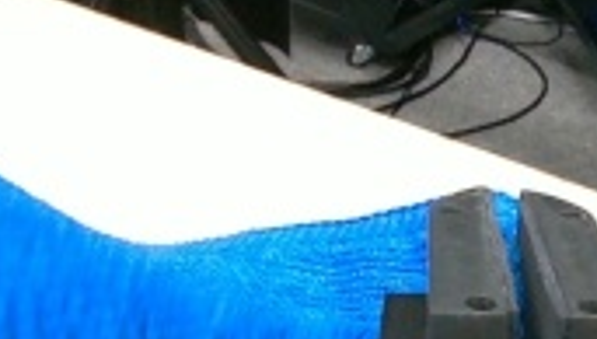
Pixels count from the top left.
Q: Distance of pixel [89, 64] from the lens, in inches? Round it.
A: roughly 18 inches
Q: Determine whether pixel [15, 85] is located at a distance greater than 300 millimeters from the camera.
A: yes
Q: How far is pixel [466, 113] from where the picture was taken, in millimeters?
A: roughly 1536 millimeters
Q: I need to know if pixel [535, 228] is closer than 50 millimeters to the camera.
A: no
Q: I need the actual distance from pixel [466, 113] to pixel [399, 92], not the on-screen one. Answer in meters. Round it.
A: roughly 0.15 meters
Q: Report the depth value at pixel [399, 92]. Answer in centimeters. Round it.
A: roughly 160 centimeters
